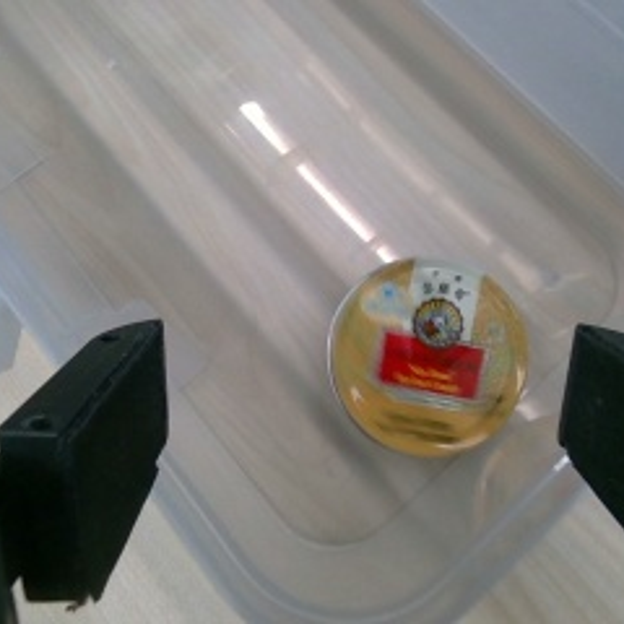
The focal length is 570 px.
Left or right: which way does the box at [172, 162] travel to reach the round gold candy tin at [430, 336] in this shot? right
To get the round gold candy tin at [430, 336] onto the box at [172, 162], is the required image direction down or up? up
Is the round gold candy tin at [430, 336] too wide to fit in a gripper that opens to 45 mm? (Y/N) Y
